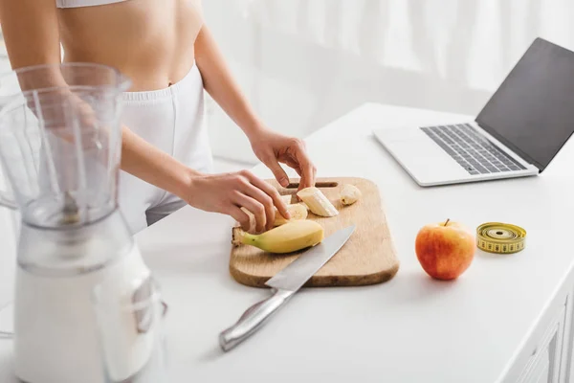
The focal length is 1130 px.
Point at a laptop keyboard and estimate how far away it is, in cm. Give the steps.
Pixel: (472, 149)
Edge pixels: (423, 126), (523, 168)
Size in the image = sqrt((523 - 423)**2 + (168 - 126)**2) = 108 px
Actual size ~ 18.8 cm
Depth = focal length * actual size / size in the image = 1130 * 18.8 / 108 = 196.7 cm
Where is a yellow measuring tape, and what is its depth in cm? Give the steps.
Pixel: (500, 237)
Edge pixels: (476, 236), (525, 239)
Size in the image = sqrt((525 - 476)**2 + (239 - 236)**2) = 49 px
Actual size ~ 6.8 cm
Depth = focal length * actual size / size in the image = 1130 * 6.8 / 49 = 156.8 cm
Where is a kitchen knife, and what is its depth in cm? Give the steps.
Pixel: (284, 287)
Edge pixels: (221, 348), (354, 225)
Size in the image = sqrt((354 - 221)**2 + (348 - 225)**2) = 181 px
Actual size ~ 23.2 cm
Depth = focal length * actual size / size in the image = 1130 * 23.2 / 181 = 144.8 cm
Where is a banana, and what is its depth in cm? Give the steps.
Pixel: (282, 236)
Edge pixels: (231, 241), (323, 234)
Size in the image = sqrt((323 - 231)**2 + (241 - 234)**2) = 92 px
Actual size ~ 12.4 cm
Depth = focal length * actual size / size in the image = 1130 * 12.4 / 92 = 152.3 cm
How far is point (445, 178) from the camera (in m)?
1.80
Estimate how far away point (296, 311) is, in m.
1.42
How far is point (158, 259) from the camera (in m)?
1.56
